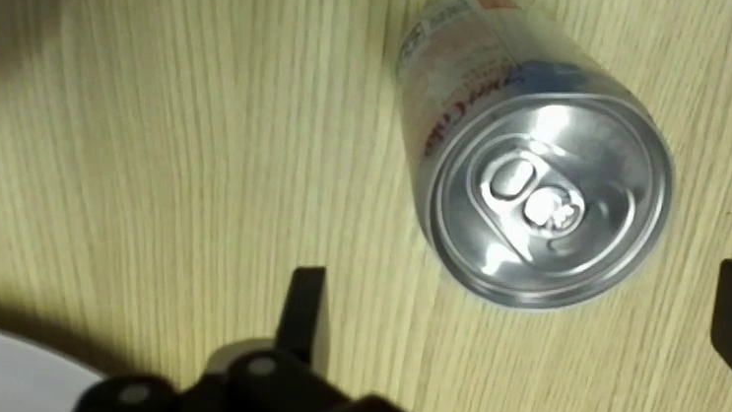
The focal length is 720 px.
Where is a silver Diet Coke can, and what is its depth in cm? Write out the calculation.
Pixel: (539, 178)
Edge pixels: (433, 249), (595, 65)
Span in the image = sqrt((595 - 433)^2 + (249 - 65)^2) = 245 px
Physical span: about 5.3 cm
Depth = focal length * physical span / span in the image = 720 * 5.3 / 245 = 15.6 cm
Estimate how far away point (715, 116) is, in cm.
25.9
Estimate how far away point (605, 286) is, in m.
0.162
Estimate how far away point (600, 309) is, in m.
0.295
